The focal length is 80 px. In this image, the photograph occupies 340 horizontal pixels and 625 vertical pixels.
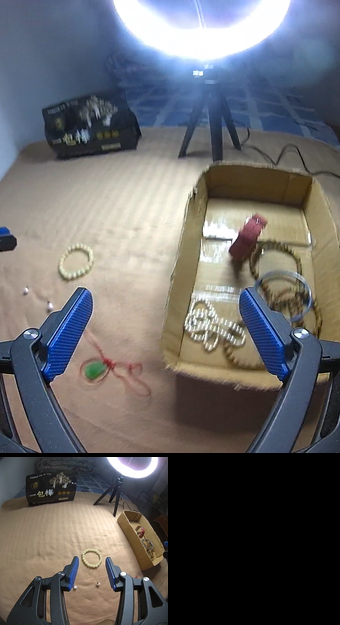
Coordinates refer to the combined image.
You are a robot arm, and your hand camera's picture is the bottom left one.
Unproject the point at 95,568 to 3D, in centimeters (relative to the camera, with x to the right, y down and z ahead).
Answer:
(3.2, 7.9, 21.6)

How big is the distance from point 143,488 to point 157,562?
2221 millimetres

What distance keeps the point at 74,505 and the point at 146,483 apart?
221.7cm

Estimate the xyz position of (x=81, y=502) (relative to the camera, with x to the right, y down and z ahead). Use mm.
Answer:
(-17, -199, 375)

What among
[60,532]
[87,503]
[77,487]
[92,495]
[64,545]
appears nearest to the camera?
[64,545]

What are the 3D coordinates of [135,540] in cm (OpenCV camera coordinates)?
(18.6, 0.1, 24.6)

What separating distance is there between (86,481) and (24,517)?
2.248ft

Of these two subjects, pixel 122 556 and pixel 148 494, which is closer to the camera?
pixel 122 556

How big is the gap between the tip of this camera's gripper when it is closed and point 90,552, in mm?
110

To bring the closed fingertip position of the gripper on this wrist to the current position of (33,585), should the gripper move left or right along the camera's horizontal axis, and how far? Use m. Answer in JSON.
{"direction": "left", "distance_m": 0.064}

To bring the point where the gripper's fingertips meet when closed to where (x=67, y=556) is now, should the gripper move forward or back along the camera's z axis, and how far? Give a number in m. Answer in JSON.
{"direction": "forward", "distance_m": 0.090}

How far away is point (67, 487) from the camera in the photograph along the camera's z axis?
0.298 metres

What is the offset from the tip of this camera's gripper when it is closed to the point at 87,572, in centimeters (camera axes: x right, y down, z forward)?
(-0.3, 5.6, 7.6)

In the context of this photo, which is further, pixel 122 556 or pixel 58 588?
pixel 122 556

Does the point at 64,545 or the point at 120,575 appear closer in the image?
the point at 120,575

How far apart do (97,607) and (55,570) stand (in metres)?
0.152

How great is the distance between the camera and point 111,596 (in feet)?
0.578

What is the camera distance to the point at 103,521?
1.074ft

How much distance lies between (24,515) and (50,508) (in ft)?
0.401

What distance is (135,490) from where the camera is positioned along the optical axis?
144.5cm

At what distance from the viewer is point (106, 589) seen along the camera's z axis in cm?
18.8

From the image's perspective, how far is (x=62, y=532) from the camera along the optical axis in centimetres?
26.1

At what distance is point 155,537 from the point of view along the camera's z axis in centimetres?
28.2

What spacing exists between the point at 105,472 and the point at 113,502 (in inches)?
51.99

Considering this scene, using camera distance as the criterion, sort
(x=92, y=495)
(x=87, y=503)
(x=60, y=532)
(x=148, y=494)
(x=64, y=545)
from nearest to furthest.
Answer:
(x=64, y=545) → (x=60, y=532) → (x=87, y=503) → (x=92, y=495) → (x=148, y=494)

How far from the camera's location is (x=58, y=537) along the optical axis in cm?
24.7

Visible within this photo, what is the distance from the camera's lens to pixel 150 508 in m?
1.693
